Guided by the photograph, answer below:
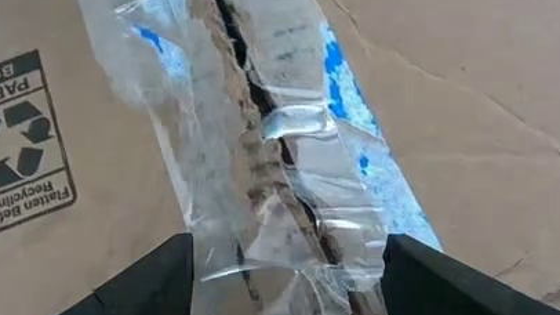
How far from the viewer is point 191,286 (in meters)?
0.096

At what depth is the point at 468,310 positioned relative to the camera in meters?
0.072

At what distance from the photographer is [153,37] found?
0.132 metres

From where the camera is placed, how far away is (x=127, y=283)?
0.245 ft

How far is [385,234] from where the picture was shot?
11.7 centimetres

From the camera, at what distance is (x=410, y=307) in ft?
0.295

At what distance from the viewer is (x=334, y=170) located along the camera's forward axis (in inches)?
4.77

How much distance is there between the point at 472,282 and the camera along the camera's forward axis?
0.257 ft

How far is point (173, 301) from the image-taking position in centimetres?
8.2
